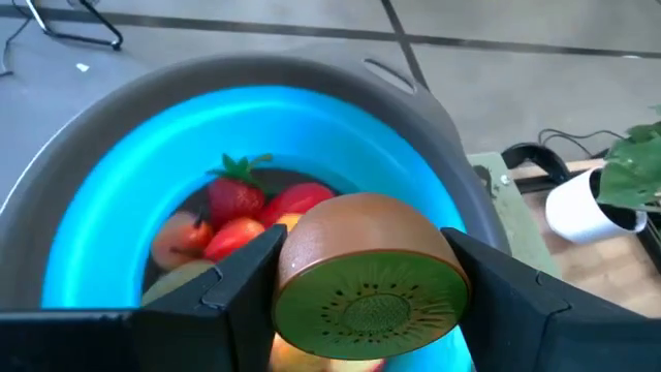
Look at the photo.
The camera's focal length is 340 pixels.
- Tell me if the strawberry @ 238,196 is further right than the fingers. Return a boolean.
= false
- Tell me if the fruit @ 242,228 is further right than the fingers. Return a boolean.
= false
- How far does the hand have to reach forward to get level with the strawberry @ 238,196 in millimetres? Digits only.
= 75
- How far in front of the tool tip does the fruit @ 242,228 sit along the approach axis, ignoring sideways offset in millimetres? Digits only.
= 55
- The halved kiwi @ 373,295 — depth in millimetres? Digits only.
= 78
